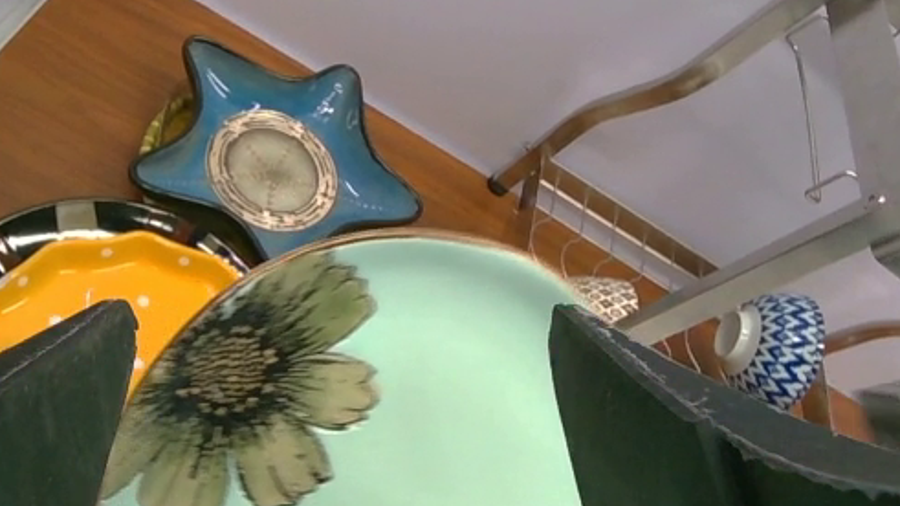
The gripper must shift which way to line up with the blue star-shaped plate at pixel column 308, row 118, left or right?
left
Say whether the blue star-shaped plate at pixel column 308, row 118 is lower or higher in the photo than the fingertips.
higher
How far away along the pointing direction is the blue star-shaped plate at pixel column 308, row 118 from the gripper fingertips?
35.6cm
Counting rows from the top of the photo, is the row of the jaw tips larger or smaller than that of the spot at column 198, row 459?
smaller
